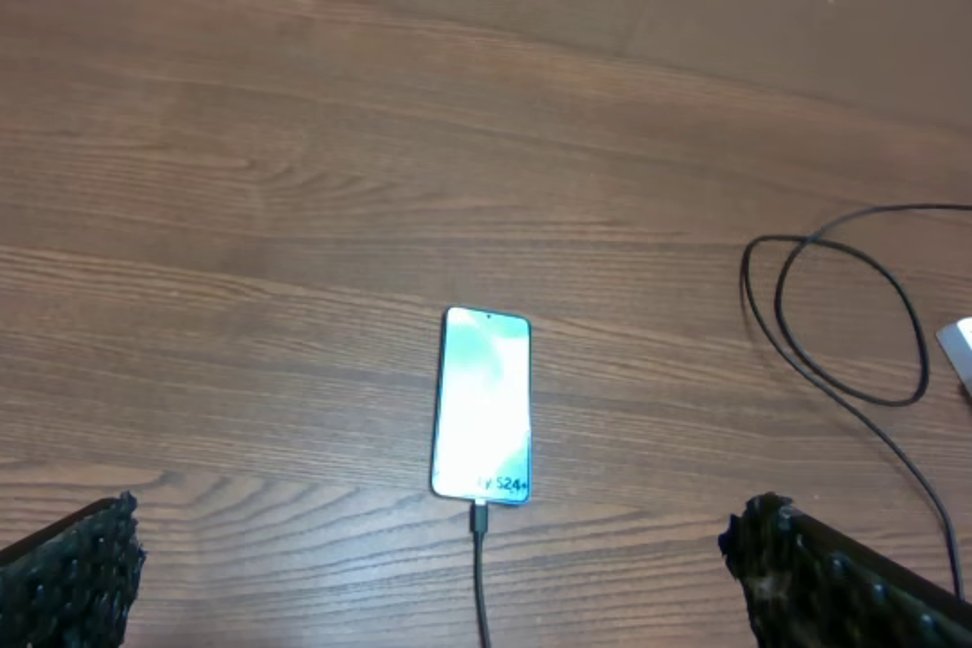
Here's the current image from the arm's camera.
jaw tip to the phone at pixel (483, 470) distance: 36.1 centimeters
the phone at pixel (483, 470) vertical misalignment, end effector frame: 22.3 centimeters down
